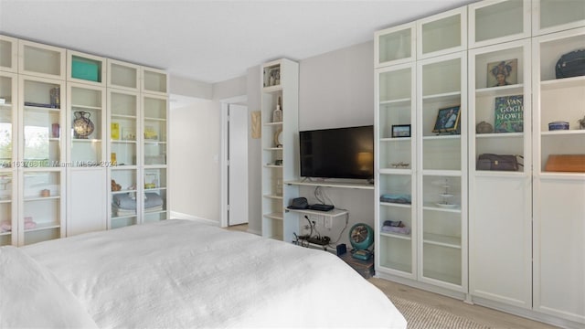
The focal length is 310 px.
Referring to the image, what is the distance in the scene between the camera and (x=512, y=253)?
2377 mm

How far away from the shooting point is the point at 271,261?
5.15 feet

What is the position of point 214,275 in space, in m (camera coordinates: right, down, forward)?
(-0.35, 0.49, 1.40)

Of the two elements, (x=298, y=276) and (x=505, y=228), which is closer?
(x=298, y=276)

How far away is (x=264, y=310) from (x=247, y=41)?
115 inches

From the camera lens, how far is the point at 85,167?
11.9 feet

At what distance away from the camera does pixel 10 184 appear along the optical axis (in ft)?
10.4

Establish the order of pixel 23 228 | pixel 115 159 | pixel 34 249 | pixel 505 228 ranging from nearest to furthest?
pixel 34 249, pixel 505 228, pixel 23 228, pixel 115 159

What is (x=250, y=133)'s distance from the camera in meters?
4.44

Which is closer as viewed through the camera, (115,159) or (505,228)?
(505,228)

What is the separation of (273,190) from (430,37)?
2.59 meters

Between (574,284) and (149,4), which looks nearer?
(574,284)

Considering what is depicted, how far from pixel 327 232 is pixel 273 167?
112 cm

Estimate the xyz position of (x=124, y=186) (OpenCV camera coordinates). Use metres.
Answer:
(-2.17, 0.29, 4.07)

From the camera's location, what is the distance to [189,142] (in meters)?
5.80

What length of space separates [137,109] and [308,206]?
2.52 meters

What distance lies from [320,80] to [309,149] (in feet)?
2.88

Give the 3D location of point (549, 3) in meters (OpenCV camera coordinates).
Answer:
(1.87, -1.17, 2.28)

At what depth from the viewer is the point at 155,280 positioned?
1364 mm

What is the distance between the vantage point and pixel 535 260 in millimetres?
2277

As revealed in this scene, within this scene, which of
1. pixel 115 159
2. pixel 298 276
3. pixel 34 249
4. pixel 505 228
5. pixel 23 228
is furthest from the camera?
pixel 115 159

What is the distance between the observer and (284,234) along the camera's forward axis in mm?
3949

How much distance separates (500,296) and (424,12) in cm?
240
